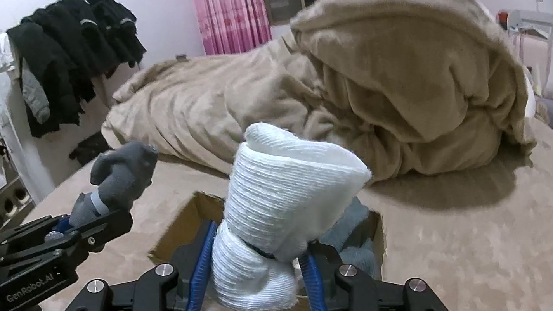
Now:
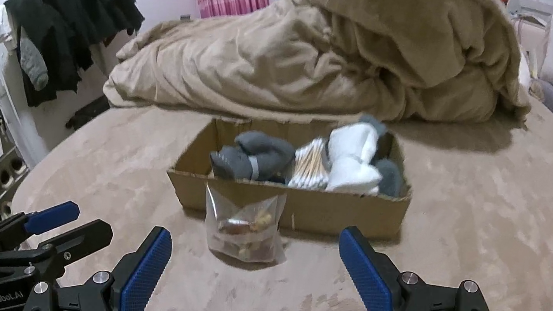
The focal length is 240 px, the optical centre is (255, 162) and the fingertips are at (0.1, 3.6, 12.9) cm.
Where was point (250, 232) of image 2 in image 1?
out of view
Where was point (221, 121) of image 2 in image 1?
[203, 195]
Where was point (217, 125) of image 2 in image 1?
[201, 199]
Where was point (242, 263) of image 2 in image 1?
out of view
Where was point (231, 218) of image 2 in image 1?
out of view
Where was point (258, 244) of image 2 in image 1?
out of view
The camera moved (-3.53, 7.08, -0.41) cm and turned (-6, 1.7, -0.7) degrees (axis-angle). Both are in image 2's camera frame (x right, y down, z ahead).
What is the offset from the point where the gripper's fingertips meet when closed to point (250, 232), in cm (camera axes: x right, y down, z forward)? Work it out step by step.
Match in image 1: out of view, so can't triangulate
Estimated depth ≈ 19.6 cm
Right of the camera ≈ -0.4 cm
Down from the camera ≈ 5.9 cm
From the fingertips = (right, down, depth) − fingertips = (-0.4, 5.9, 19.6) − (0.1, 3.6, 12.9) = (-0.5, 2.3, 6.7) cm
Between the fingers? no
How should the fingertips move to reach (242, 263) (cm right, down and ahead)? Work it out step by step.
Match in image 1: out of view, so can't triangulate
Estimated depth ≈ 22.5 cm
Right of the camera ≈ -1.3 cm
Down from the camera ≈ 10.1 cm
From the fingertips = (right, down, depth) − fingertips = (-1.3, 10.1, 22.5) − (0.1, 3.6, 12.9) = (-1.4, 6.5, 9.6) cm
Between the fingers? no
